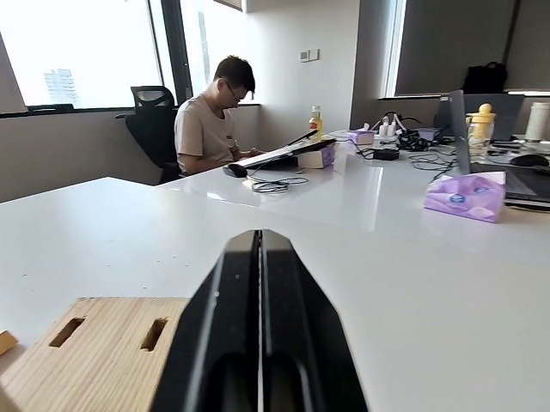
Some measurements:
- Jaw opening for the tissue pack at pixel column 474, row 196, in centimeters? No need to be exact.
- 8 centimeters
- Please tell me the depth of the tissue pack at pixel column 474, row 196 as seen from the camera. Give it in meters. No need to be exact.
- 0.47 meters
